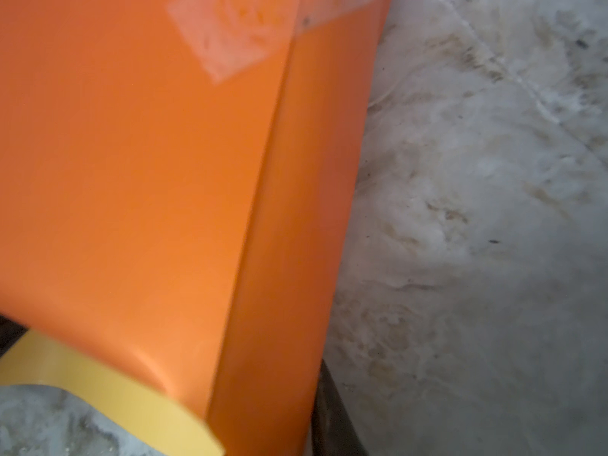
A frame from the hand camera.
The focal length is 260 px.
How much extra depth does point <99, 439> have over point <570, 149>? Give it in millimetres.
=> 22
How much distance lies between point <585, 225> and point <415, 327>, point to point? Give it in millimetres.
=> 69
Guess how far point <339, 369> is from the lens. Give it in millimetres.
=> 105
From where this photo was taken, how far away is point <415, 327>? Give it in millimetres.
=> 102
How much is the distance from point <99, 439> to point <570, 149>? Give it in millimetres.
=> 238
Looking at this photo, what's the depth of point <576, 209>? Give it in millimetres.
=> 97
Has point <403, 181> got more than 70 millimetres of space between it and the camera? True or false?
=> true
